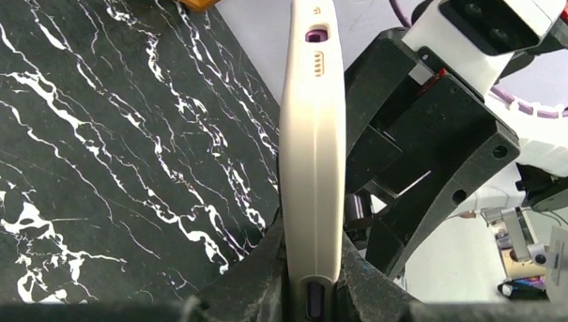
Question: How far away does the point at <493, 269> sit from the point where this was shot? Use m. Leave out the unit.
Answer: 2.693

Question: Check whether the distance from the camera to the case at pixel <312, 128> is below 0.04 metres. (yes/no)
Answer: No.

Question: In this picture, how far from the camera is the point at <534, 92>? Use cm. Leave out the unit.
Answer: 70.6

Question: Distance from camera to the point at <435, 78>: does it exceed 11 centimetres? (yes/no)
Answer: Yes.

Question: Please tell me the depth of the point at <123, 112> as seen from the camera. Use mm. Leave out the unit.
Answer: 432

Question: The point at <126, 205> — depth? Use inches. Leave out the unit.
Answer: 15.4

